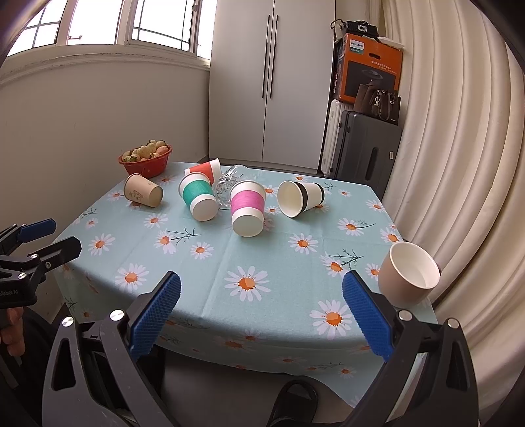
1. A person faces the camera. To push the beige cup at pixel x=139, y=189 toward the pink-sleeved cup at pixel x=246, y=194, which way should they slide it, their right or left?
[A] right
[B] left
B
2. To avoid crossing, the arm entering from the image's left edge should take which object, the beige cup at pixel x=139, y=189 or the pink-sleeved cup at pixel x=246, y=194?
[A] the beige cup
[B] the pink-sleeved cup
A
